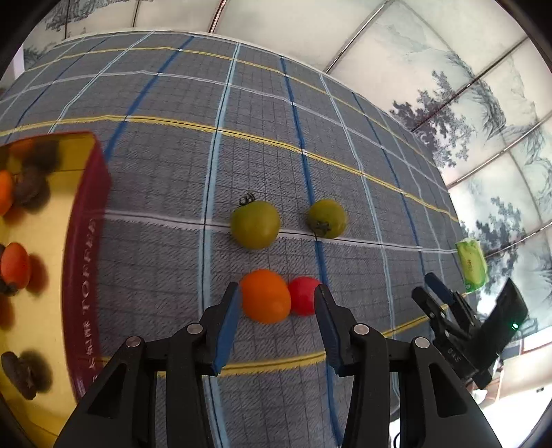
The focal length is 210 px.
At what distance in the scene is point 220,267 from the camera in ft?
0.50

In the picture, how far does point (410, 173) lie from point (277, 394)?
0.48 meters

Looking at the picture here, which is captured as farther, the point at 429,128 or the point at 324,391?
the point at 429,128

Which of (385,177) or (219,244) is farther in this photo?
(385,177)

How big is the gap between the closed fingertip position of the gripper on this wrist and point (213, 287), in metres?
0.05

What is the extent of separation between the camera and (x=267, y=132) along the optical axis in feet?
0.76

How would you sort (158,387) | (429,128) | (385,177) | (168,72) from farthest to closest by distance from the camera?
(429,128) → (385,177) → (168,72) → (158,387)

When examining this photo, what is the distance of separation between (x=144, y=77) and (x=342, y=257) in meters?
0.34

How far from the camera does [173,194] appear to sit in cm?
15.5

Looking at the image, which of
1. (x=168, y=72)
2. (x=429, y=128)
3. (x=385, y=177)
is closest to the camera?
(x=168, y=72)

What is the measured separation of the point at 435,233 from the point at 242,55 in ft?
1.73

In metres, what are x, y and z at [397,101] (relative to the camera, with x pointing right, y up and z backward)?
(0.532, 0.582, -0.691)

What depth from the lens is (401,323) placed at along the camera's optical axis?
216 mm

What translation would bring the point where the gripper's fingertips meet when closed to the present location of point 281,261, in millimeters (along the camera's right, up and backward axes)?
(4, 12, -45)

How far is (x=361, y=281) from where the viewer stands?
0.685ft

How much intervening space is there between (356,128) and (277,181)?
254 millimetres

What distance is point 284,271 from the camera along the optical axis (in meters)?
0.17

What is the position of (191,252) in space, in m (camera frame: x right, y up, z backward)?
(-0.062, -0.014, -0.146)

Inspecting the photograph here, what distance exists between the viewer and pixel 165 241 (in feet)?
0.46

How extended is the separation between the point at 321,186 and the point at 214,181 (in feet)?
0.39

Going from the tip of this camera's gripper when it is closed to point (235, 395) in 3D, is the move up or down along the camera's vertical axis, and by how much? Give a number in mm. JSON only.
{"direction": "down", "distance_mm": 82}

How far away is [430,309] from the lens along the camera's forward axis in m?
0.18

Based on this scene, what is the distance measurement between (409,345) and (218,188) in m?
0.17

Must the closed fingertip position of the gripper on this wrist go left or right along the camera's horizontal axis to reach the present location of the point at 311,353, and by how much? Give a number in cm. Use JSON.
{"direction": "right", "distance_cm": 2.9}

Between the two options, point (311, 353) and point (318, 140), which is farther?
point (318, 140)

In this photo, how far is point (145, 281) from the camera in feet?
0.41

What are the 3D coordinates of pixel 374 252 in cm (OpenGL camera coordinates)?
(11.6, -2.2, -23.4)
